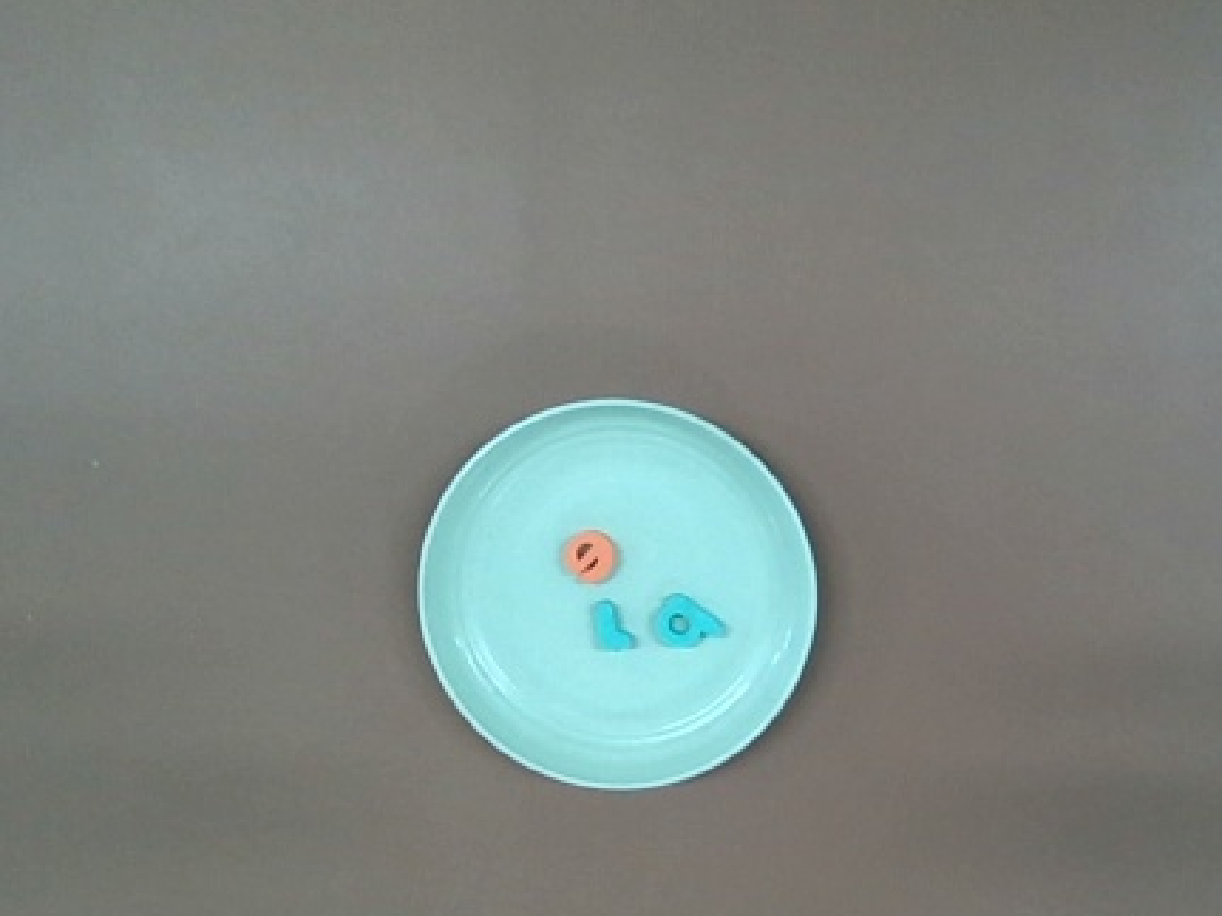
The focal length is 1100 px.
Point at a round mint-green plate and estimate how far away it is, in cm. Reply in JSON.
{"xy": [540, 670], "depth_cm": 57.0}
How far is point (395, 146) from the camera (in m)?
0.535
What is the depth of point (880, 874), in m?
0.592
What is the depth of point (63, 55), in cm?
53.2
